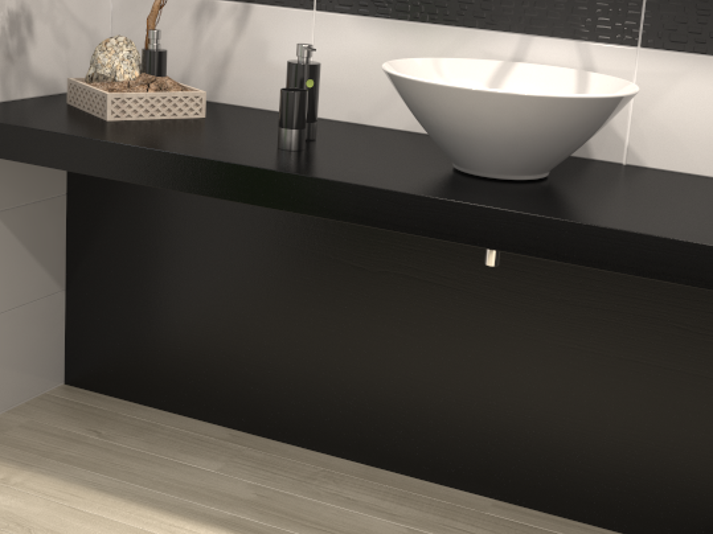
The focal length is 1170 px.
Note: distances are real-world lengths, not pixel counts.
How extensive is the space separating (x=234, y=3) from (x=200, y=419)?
1.13m

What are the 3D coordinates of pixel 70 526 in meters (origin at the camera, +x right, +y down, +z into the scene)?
(-0.63, 0.58, 2.68)

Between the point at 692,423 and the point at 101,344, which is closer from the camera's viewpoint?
the point at 692,423

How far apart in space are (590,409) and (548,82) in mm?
775

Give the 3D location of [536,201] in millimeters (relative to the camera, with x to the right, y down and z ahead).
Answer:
(357, -130, 2309)

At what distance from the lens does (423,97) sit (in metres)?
2.37

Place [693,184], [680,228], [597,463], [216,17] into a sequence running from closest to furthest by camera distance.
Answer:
[680,228]
[693,184]
[597,463]
[216,17]

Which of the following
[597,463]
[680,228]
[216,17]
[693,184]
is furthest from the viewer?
[216,17]

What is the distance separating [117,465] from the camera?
2.98 m

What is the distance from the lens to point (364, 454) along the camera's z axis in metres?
3.05

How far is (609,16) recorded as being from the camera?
2700 millimetres

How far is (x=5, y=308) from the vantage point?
124 inches

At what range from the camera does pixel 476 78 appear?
9.02 ft

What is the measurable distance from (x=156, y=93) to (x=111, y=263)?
60 cm

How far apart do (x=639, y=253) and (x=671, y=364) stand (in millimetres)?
598

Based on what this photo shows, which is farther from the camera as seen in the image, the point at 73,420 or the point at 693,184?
the point at 73,420

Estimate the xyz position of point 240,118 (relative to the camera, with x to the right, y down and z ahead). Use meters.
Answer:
(-0.30, -0.38, 3.01)

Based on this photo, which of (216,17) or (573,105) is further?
(216,17)

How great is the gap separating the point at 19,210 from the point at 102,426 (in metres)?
0.61

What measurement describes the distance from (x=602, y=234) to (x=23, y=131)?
1.35 m

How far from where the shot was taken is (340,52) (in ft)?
9.93

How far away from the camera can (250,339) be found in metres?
3.13

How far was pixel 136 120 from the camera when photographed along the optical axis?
2865mm
